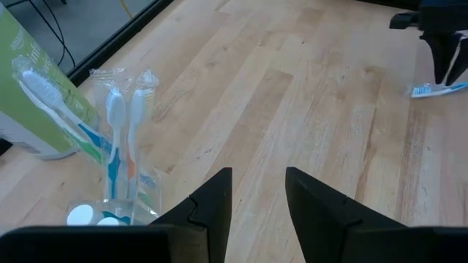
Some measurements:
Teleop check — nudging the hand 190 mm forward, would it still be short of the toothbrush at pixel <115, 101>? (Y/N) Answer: N.
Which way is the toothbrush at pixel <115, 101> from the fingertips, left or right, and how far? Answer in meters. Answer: Left 0.103 m.
